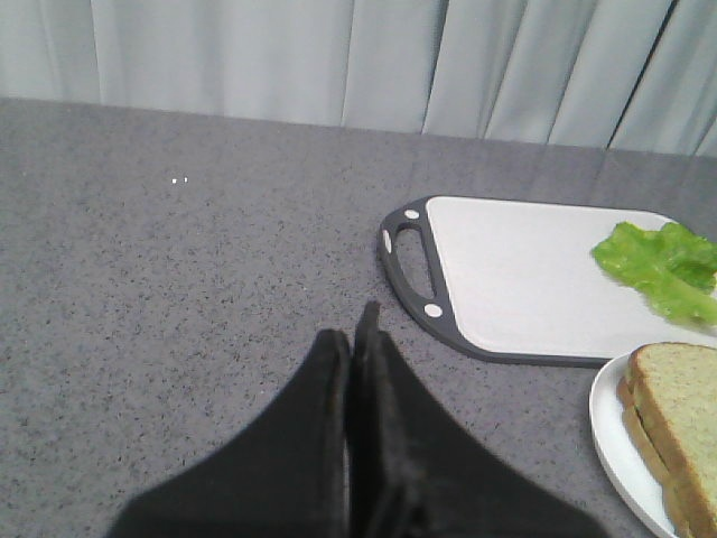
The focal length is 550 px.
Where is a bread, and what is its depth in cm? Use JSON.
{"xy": [668, 386], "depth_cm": 38.1}
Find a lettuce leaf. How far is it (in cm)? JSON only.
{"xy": [668, 263], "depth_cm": 53.4}
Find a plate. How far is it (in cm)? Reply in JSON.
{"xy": [621, 460], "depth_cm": 37.1}
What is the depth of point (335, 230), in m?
0.558
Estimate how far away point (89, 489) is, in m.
0.320
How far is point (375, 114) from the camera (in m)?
0.756
